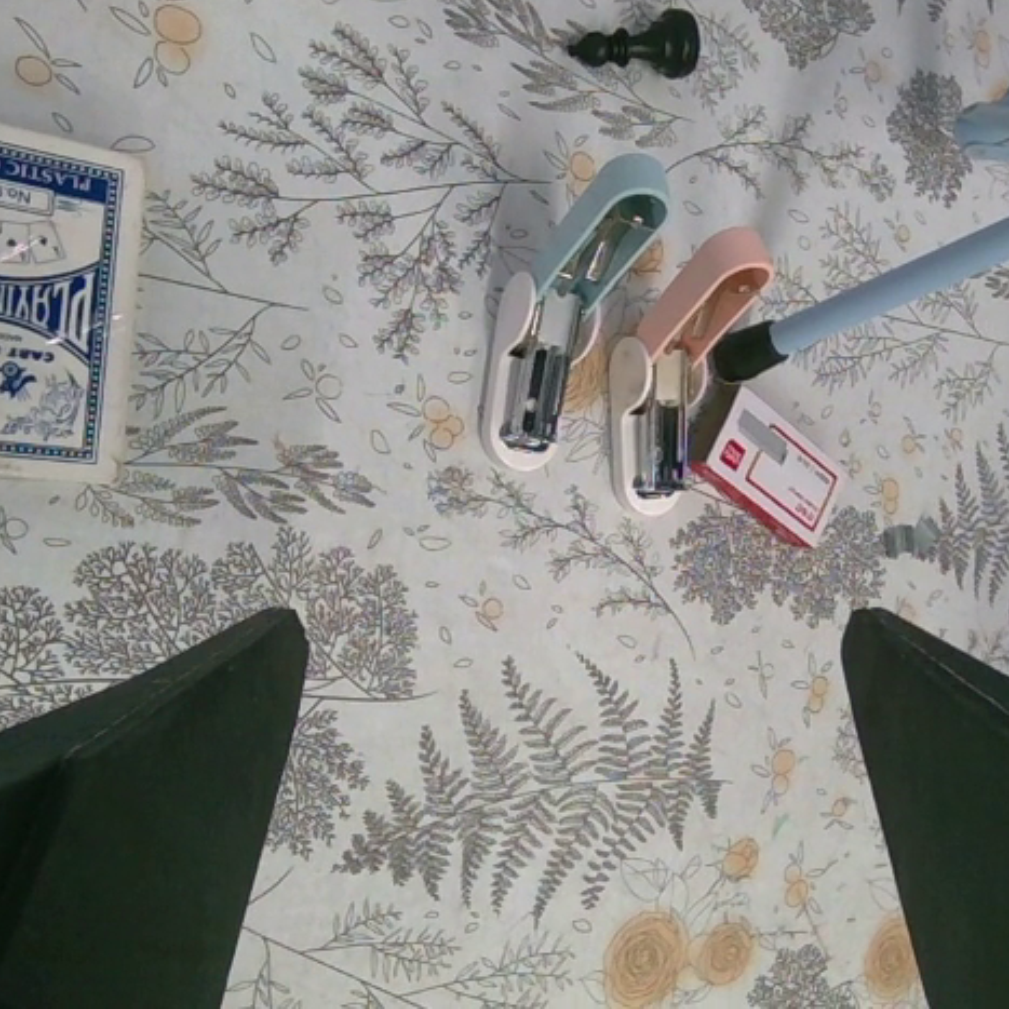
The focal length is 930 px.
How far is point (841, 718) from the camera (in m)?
0.417
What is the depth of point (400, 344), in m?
0.309
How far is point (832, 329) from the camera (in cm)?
34.2
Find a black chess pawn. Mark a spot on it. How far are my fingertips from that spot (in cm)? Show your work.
Where the fingertips would meet: pixel (578, 617), depth ≈ 14.9 cm
Black chess pawn: pixel (666, 46), depth ≈ 33.9 cm
Ahead = object depth − fingertip depth = 33.9 − 14.9 = 19.0 cm
Right of the fingertips ≈ 2.9 cm
Down from the fingertips ≈ -18.5 cm
Straight-line distance = √(ahead² + right² + down²) = √(19.0² + 2.9² + (-18.5)²) = 26.7 cm
